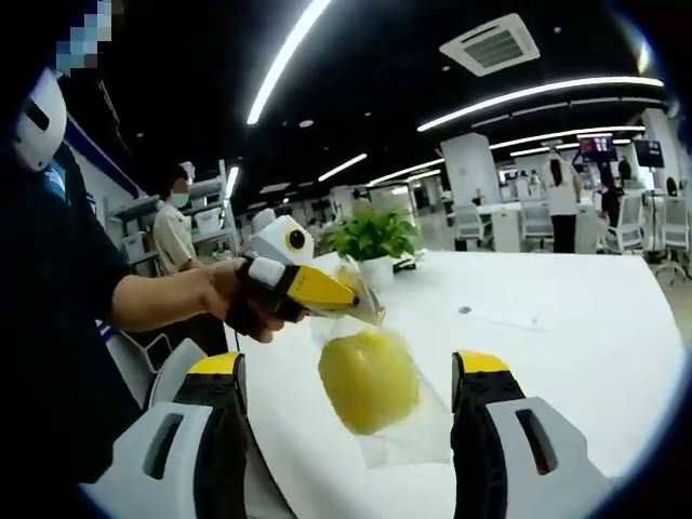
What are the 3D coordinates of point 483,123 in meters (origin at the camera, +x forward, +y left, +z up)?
(3.997, -3.172, 3.093)

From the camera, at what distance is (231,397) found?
66 millimetres

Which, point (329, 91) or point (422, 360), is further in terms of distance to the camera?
point (329, 91)

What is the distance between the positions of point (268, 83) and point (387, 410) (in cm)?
258.9

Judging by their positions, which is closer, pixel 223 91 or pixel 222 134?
pixel 223 91

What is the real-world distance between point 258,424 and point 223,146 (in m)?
3.96

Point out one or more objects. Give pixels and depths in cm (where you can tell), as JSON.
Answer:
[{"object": "white table", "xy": [572, 324]}, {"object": "clear plastic bag", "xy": [416, 434]}, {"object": "potted plant", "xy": [376, 233], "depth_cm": 87.5}, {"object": "yellow-green silicone block", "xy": [367, 378], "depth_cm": 12.1}]

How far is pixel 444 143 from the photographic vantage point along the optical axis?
505.4 centimetres

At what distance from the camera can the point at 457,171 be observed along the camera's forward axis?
502.2 centimetres

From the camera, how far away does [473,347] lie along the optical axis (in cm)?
41.0

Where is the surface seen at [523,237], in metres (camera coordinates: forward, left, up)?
(2.349, -2.303, 0.245)

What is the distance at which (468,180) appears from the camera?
191.87 inches

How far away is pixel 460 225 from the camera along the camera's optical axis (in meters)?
3.20

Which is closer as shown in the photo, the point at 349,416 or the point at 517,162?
the point at 349,416

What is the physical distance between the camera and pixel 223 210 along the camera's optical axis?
2.21m

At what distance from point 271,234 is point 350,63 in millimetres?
2843

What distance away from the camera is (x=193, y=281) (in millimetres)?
229

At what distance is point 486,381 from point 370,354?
0.235 feet
